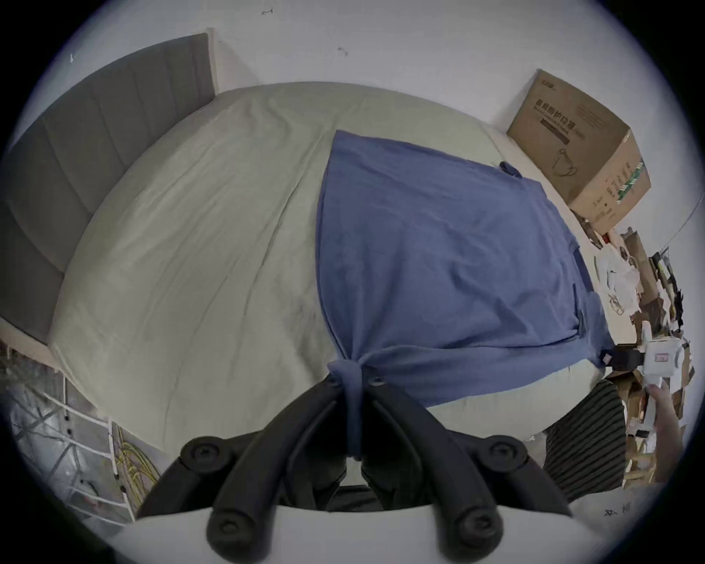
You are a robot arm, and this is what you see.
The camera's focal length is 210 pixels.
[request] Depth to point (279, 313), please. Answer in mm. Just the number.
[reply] 184
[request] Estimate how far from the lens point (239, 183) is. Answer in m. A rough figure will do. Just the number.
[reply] 0.26
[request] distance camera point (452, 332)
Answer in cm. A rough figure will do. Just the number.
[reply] 19
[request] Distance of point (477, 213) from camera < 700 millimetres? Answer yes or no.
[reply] Yes
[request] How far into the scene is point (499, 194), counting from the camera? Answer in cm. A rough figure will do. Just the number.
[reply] 34
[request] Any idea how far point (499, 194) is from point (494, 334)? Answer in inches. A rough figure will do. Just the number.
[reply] 12
